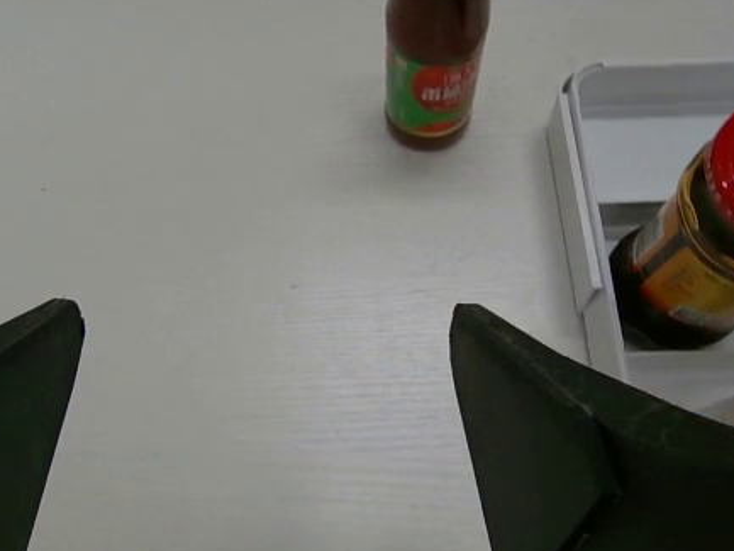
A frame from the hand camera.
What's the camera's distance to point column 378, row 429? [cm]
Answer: 35.7 cm
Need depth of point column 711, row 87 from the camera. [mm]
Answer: 397 mm
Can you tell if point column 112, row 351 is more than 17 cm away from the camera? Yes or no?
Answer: Yes
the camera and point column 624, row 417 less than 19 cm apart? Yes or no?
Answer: Yes
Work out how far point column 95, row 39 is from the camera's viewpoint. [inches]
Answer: 18.1 in
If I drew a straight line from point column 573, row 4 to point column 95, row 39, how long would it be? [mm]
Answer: 338 mm
